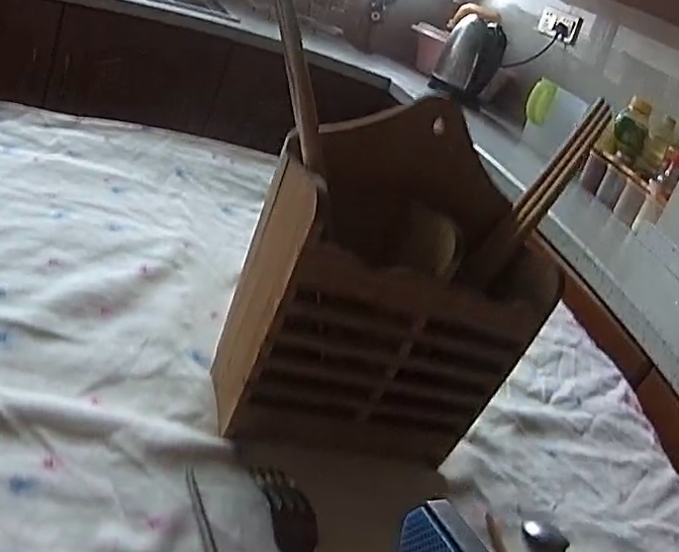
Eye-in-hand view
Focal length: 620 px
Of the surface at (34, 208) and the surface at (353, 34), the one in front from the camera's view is the surface at (34, 208).
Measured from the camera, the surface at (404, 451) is 0.345 m away.
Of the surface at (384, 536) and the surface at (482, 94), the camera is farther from the surface at (482, 94).
